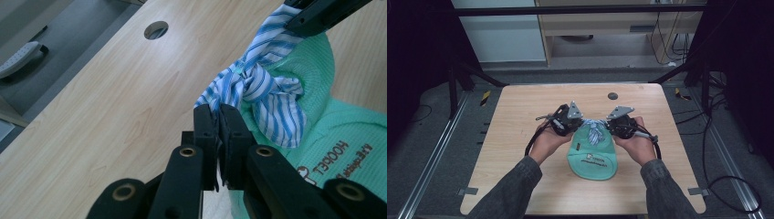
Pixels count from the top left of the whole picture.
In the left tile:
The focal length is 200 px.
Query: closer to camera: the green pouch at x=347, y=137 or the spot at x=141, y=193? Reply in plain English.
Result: The spot at x=141, y=193 is nearer.
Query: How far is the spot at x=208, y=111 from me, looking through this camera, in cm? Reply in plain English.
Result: 10 cm.
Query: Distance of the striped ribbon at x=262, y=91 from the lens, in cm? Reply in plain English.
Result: Estimated at 11 cm.
